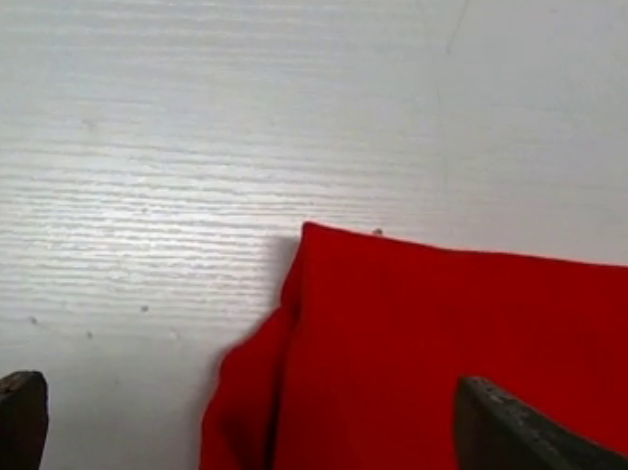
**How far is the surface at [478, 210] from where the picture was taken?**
Around 11.0 inches.

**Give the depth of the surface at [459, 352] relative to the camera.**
I'd say 10.4 inches.

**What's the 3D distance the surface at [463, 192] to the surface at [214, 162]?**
Looks like 3.7 inches.

